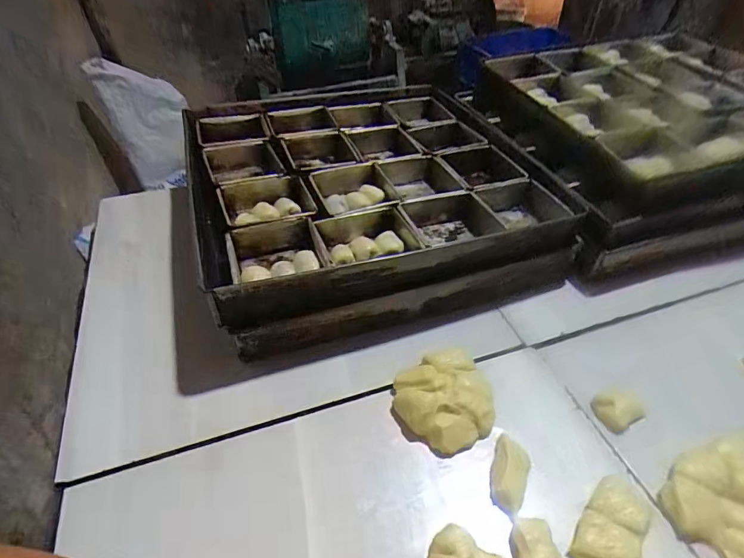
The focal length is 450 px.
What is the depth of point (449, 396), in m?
0.441
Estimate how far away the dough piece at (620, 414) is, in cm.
45.4
